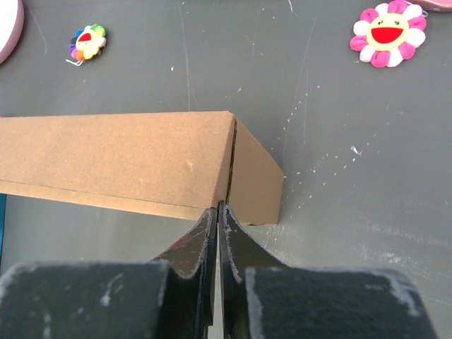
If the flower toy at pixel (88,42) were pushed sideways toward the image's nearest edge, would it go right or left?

left

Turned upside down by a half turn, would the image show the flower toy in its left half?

no

